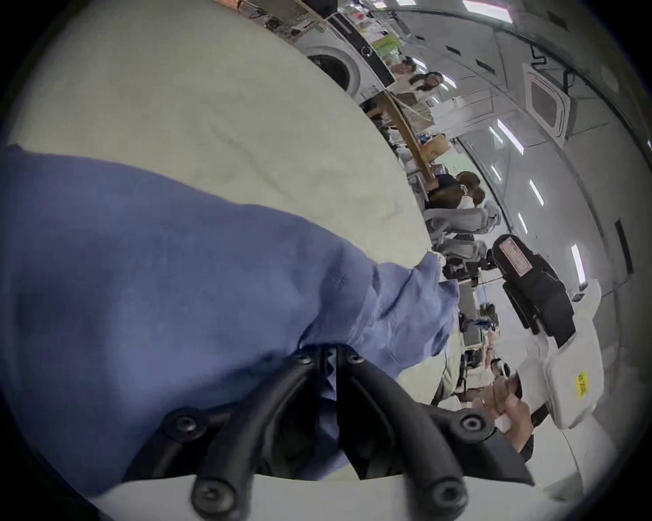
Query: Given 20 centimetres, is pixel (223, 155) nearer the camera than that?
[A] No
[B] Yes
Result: [B] Yes
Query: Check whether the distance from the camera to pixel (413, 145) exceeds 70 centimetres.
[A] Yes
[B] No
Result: [A] Yes
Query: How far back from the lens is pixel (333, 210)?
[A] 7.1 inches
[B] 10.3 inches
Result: [A] 7.1 inches
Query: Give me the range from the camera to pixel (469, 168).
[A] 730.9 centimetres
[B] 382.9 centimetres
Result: [B] 382.9 centimetres
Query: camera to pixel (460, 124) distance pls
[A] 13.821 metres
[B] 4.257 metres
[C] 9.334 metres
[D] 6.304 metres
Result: [B] 4.257 metres
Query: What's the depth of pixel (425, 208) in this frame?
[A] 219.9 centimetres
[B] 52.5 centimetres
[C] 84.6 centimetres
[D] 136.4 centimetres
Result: [D] 136.4 centimetres
